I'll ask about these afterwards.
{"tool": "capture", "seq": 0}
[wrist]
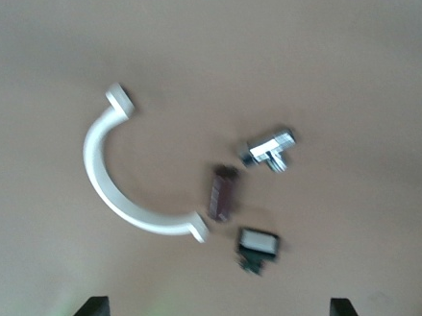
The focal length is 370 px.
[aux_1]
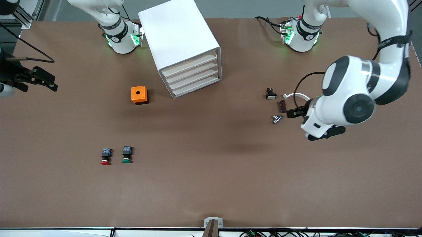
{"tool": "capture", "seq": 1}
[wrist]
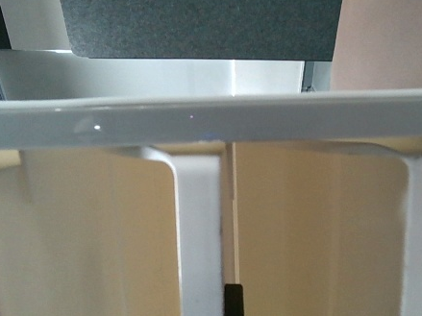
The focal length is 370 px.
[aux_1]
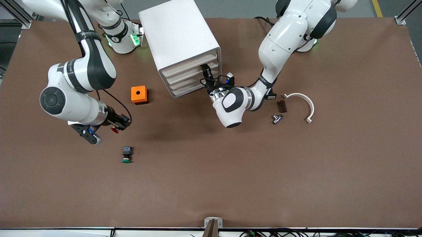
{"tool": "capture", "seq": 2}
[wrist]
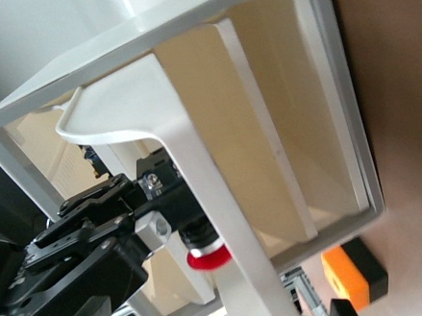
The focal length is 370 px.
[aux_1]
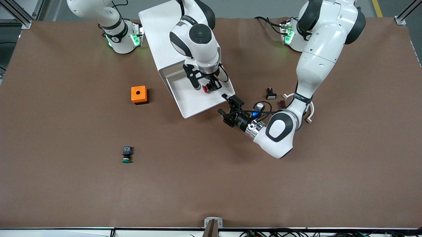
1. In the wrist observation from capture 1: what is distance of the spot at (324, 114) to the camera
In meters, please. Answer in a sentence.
The camera is separated from the spot at (324, 114) by 0.095 m.
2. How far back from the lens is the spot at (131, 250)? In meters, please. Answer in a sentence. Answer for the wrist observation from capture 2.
The distance between the lens and the spot at (131, 250) is 0.239 m.
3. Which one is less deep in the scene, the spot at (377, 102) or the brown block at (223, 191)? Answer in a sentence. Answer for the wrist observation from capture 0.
For the spot at (377, 102) versus the brown block at (223, 191), closer to the camera is the spot at (377, 102).
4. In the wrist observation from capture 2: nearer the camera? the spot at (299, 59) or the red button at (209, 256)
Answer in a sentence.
Of the spot at (299, 59) and the red button at (209, 256), the shallower in depth is the red button at (209, 256).
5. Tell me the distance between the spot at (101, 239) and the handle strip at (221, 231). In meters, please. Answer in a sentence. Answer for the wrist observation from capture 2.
The spot at (101, 239) and the handle strip at (221, 231) sit about 0.091 m from each other.
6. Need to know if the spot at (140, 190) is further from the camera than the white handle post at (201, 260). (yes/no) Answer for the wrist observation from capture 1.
yes
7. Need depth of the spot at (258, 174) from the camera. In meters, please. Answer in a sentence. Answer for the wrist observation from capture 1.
The spot at (258, 174) sits 0.230 m from the camera.
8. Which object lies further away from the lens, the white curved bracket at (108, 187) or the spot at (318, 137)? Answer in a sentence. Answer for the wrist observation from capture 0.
Measured from the camera, the farther of the white curved bracket at (108, 187) and the spot at (318, 137) is the white curved bracket at (108, 187).
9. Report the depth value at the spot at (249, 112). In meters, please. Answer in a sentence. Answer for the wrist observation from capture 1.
Relative to the camera, the spot at (249, 112) sits at a depth of 0.096 m.
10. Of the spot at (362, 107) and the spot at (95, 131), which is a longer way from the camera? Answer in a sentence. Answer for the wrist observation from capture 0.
Of the spot at (362, 107) and the spot at (95, 131), the one farther from the camera is the spot at (95, 131).
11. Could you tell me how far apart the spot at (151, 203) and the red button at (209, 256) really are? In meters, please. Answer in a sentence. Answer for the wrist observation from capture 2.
The Euclidean distance from the spot at (151, 203) to the red button at (209, 256) measures 0.069 m.
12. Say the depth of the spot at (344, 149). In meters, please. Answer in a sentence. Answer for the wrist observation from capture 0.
The spot at (344, 149) is at a depth of 0.381 m.
